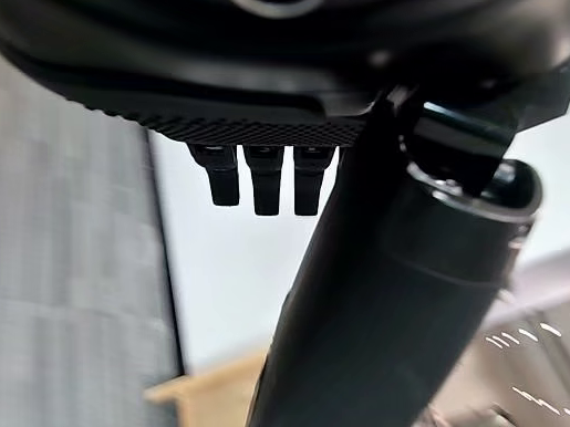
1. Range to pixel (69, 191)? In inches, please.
Somewhere near 36 in.
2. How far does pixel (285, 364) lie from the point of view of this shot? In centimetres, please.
Somewhere near 10 cm.
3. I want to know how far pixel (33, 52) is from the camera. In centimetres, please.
About 6 cm.
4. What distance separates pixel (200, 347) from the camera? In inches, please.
I'd estimate 42 in.
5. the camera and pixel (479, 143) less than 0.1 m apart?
Yes
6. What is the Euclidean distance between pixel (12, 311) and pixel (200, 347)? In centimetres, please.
Straight line: 53 cm.
